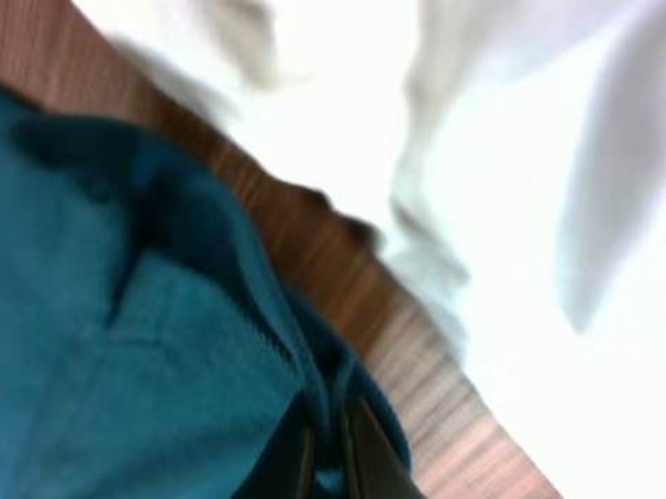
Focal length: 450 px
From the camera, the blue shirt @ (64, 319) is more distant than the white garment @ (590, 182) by 6cm.
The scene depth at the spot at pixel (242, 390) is 13cm.
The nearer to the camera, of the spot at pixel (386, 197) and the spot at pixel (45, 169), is the spot at pixel (386, 197).
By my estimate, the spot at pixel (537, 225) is 9cm from the camera.
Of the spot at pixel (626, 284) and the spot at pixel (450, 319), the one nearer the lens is the spot at pixel (626, 284).
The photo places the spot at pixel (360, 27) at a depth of 7cm.
